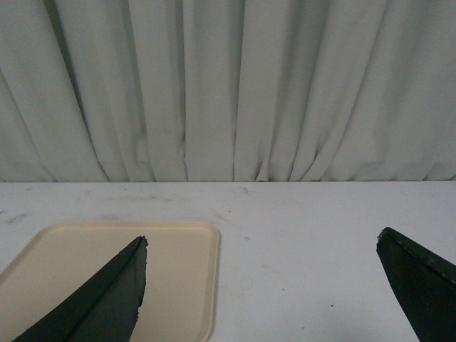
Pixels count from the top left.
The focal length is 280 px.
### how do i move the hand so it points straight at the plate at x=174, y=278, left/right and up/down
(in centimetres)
The planar move that aligns the end effector with the plate at x=174, y=278 is 8.5 cm to the left and 26.2 cm down.

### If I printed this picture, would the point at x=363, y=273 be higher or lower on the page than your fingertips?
The point at x=363, y=273 is lower in the picture.

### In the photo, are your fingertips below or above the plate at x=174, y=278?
In the photo, the fingertips are above the plate at x=174, y=278.

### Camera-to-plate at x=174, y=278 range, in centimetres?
Seen from the camera, the plate at x=174, y=278 lies at a depth of 40.5 cm.

